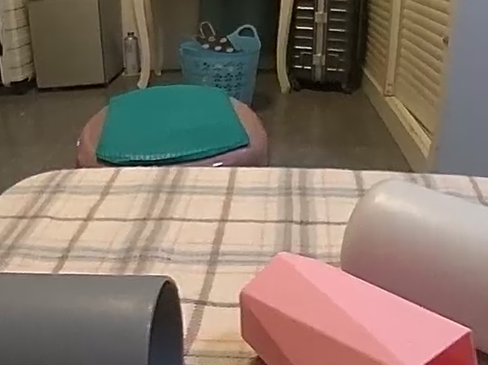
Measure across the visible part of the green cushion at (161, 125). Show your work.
Physical span: about 18.4 cm
Edges: (101, 134), (236, 115)
Apparent span = sqrt((236 - 101)^2 + (134 - 115)^2) = 136 px
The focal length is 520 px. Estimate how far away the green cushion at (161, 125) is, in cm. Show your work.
Distance from the camera = focal length * physical span / apparent span = 520 * 18.4 / 136 = 70.4 cm
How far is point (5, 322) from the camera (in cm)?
17.8
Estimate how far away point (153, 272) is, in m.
0.32
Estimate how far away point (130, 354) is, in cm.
17.1
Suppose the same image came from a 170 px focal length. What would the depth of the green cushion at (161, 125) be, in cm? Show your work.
Distance from the camera = focal length * physical span / apparent span = 170 * 18.4 / 136 = 23.0 cm
